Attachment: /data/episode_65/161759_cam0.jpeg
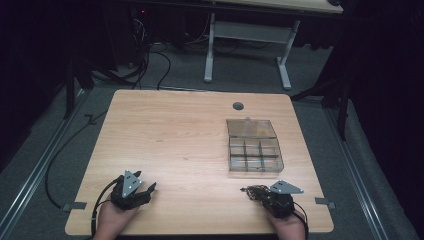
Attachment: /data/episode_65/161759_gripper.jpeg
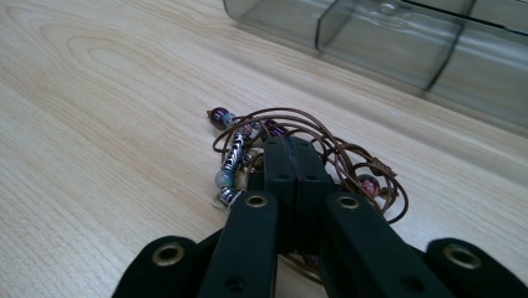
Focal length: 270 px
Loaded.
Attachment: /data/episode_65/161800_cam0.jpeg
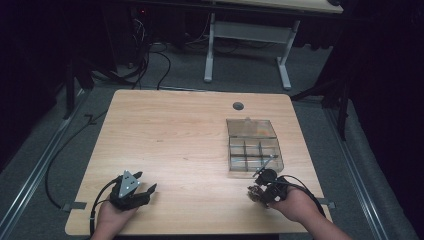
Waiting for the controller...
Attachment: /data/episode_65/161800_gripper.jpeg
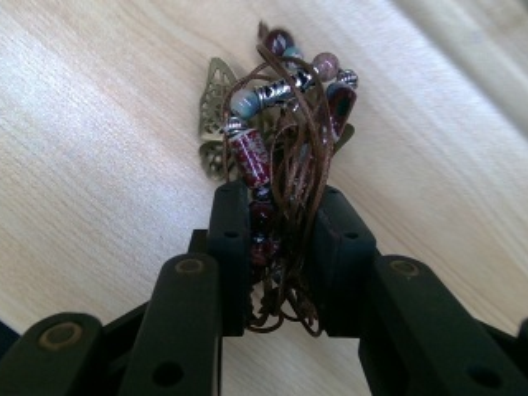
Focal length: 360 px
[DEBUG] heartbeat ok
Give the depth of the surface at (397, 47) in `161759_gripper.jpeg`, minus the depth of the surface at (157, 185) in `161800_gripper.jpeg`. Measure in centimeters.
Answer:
3.4 centimeters
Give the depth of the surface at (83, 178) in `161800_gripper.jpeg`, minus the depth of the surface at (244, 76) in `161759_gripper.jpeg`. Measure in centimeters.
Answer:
-3.1 centimeters
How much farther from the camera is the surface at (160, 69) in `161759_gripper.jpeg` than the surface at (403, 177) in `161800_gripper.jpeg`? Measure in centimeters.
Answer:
3.3 centimeters
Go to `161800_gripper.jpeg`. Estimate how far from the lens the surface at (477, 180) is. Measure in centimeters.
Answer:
12.5 centimeters
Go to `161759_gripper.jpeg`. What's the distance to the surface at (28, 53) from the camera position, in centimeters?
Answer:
17.2 centimeters
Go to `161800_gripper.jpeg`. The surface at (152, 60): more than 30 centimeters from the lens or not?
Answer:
No
